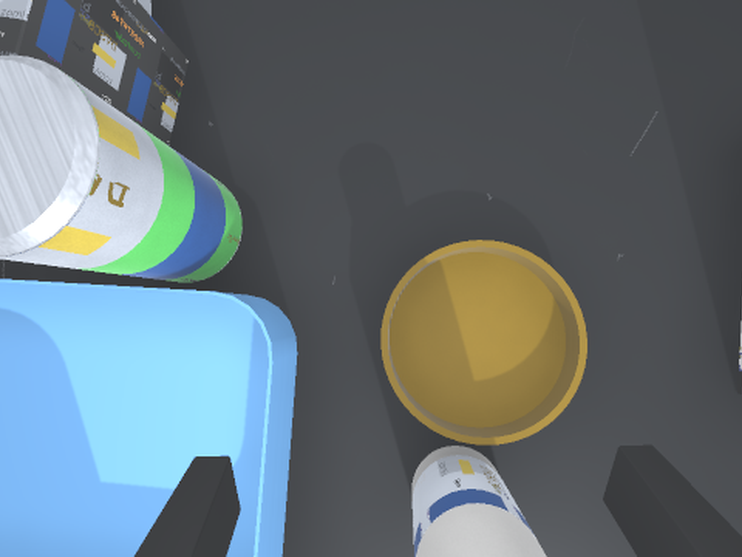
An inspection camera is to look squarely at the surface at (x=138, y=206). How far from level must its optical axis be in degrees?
0 degrees.
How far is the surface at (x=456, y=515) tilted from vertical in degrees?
1 degree.
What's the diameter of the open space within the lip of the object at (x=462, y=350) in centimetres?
10 cm.
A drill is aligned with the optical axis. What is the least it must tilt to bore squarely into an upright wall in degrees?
83 degrees.
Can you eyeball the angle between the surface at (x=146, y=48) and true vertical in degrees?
0 degrees.
